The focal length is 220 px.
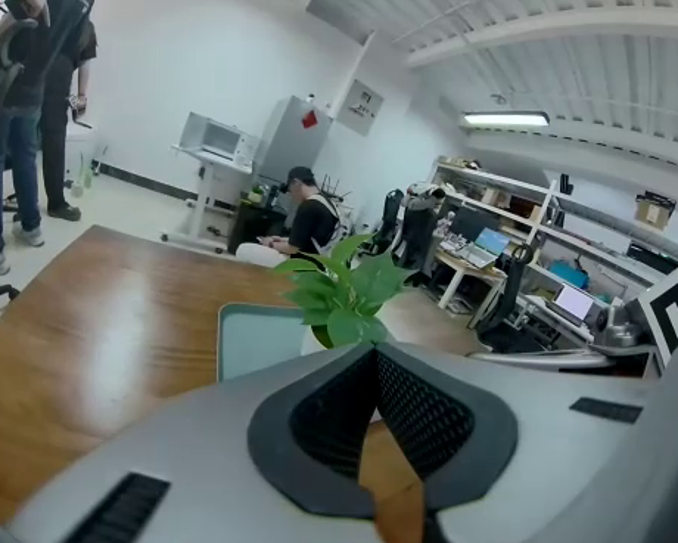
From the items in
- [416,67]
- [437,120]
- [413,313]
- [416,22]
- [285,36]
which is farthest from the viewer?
[437,120]

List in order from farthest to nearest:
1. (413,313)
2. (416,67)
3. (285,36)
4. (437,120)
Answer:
(437,120)
(416,67)
(285,36)
(413,313)

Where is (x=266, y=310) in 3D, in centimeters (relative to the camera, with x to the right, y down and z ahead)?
(-13.5, 7.4, 42.0)

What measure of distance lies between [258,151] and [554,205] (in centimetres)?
358.0

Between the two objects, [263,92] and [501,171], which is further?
[501,171]

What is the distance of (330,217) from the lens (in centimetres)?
142.0

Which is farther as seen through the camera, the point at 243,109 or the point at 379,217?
the point at 379,217

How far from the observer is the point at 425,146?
9.667 ft

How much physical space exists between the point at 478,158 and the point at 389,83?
90.04 inches

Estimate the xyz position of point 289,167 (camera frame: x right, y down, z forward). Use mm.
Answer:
(-529, -1034, 2102)

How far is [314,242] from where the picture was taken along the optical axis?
4.790ft

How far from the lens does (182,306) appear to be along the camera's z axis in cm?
35.0

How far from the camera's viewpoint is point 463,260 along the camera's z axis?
6.141 feet

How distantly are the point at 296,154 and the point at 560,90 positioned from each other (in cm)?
306.2

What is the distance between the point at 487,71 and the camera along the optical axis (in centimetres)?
159.3

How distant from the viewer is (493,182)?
258.7 cm

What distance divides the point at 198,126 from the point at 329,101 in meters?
1.735

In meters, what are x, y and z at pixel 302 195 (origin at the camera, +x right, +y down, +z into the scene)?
(-0.263, -0.523, 1.502)

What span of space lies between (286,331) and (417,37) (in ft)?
10.824

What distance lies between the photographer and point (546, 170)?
89.87 inches

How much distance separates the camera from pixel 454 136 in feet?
10.038

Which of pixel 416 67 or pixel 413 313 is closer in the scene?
pixel 413 313

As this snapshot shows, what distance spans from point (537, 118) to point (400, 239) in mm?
2045
